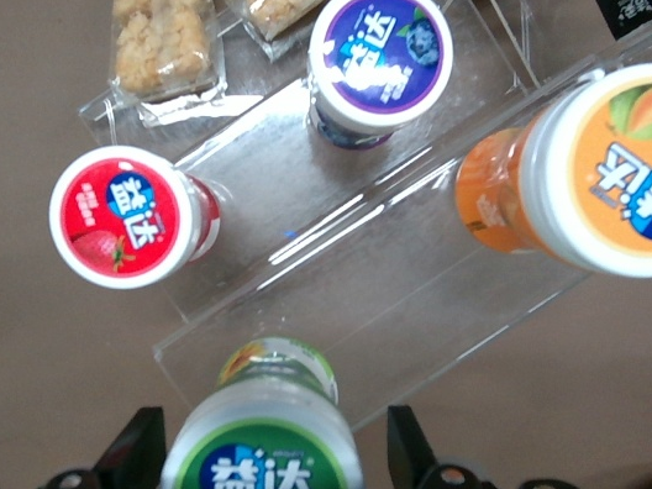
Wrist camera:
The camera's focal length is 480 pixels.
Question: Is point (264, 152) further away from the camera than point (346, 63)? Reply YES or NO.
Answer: YES

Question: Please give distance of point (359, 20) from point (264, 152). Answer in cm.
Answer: 17.6 centimeters

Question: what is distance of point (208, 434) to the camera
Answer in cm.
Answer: 11.9 centimeters

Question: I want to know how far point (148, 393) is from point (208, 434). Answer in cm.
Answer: 26.0 centimeters

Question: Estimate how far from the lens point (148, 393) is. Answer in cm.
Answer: 34.9 centimeters

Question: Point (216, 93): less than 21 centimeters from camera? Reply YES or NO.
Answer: NO

